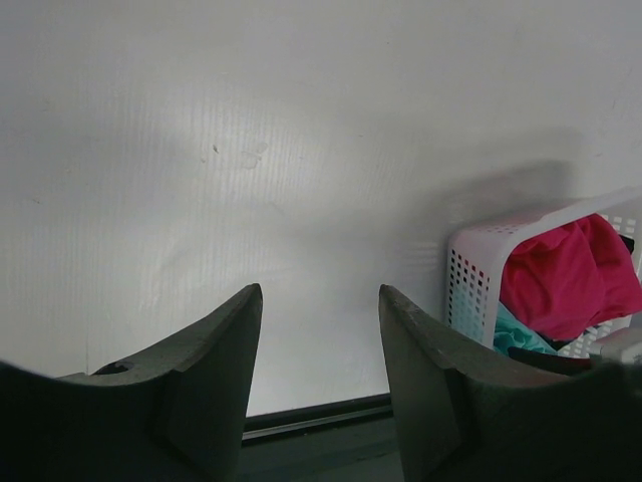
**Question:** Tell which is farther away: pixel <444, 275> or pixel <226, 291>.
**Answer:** pixel <444, 275>

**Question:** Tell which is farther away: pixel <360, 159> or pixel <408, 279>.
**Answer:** pixel <408, 279>

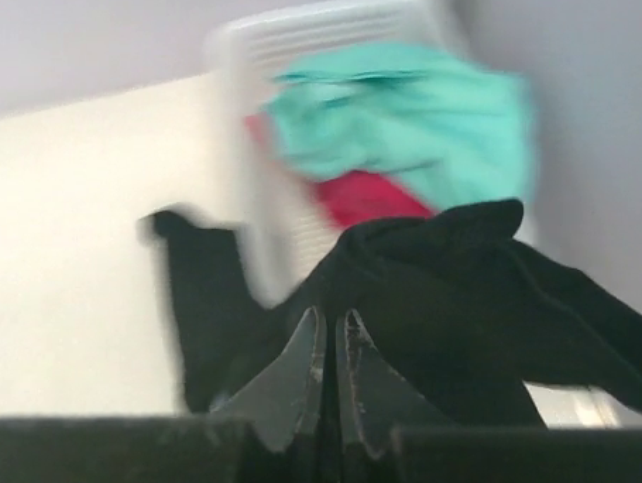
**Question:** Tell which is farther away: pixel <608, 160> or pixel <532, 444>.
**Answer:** pixel <608, 160>

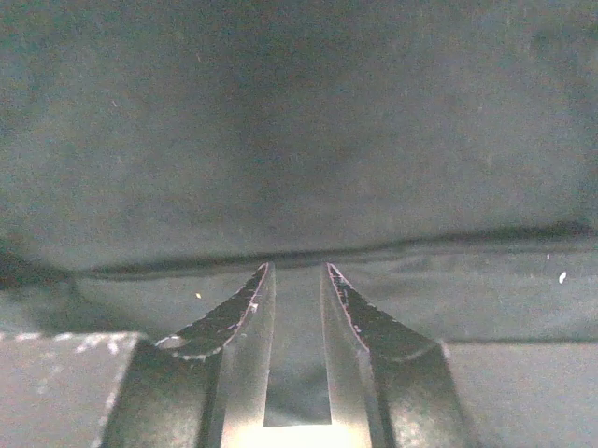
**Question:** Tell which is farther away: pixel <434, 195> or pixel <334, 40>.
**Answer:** pixel <434, 195>

